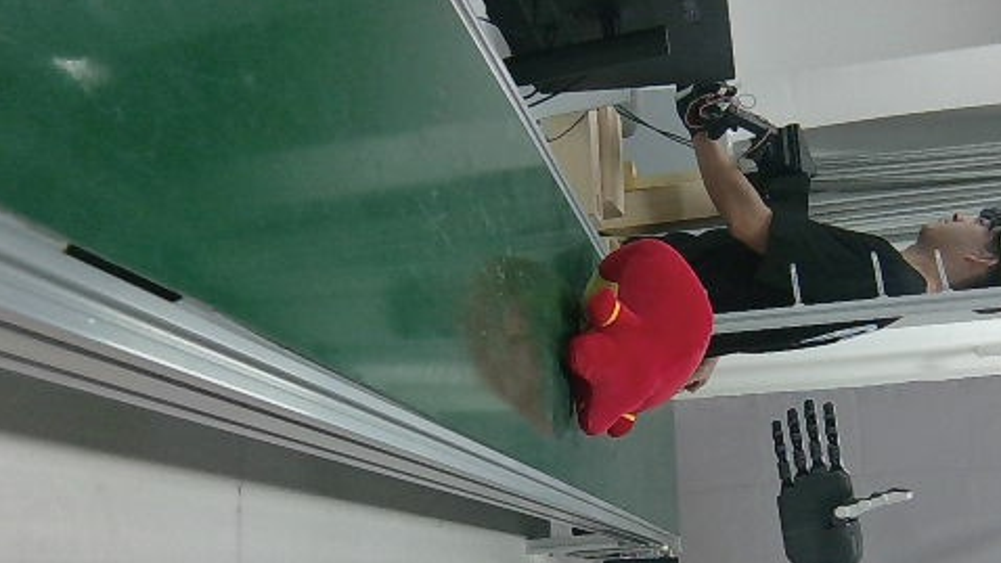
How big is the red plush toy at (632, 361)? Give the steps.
Real size: about 16.8 cm
Endpoints: (607, 431), (672, 250)
Apparent size = sqrt((672 - 607)^2 + (431 - 250)^2) = 192 px
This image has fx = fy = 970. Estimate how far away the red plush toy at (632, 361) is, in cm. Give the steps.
Depth = focal length * real size / apparent size = 970 * 16.8 / 192 = 84.9 cm
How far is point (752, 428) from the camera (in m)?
1.774
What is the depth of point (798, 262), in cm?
195.9
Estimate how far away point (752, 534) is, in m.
1.739
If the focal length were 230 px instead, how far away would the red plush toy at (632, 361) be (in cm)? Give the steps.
Depth = focal length * real size / apparent size = 230 * 16.8 / 192 = 20.1 cm
